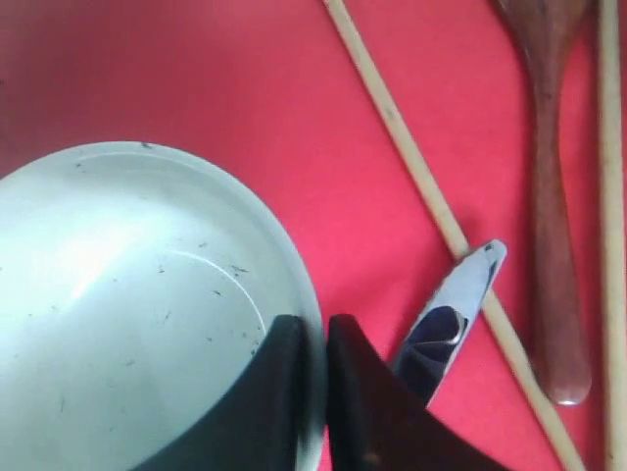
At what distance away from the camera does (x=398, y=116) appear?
0.597ft

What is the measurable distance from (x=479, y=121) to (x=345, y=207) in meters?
0.058

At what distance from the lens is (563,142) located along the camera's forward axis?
171mm

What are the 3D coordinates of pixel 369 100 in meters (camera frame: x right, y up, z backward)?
(0.023, 0.045, -0.187)

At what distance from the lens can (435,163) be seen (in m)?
0.177

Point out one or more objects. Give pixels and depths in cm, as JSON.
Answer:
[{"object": "bowl", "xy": [117, 293], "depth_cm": 13.9}, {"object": "dark spoon", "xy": [548, 197], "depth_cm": 16.7}, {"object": "knife", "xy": [456, 303], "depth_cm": 16.1}, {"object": "chopstick", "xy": [411, 156], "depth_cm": 17.8}]

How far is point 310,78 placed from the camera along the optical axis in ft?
0.632

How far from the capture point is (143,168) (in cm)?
12.3

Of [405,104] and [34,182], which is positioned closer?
[34,182]

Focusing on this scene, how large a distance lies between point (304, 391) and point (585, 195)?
12.4cm

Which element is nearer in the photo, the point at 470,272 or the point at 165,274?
the point at 165,274

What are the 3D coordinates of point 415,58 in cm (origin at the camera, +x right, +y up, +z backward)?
(4.0, 6.1, -18.7)

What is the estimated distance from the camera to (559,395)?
0.148m

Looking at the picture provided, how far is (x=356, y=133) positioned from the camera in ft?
0.606

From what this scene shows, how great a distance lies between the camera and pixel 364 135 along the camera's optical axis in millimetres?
184

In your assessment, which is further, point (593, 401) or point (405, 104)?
point (405, 104)

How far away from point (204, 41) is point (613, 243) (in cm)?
17.1

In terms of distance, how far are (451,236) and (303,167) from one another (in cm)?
6.0
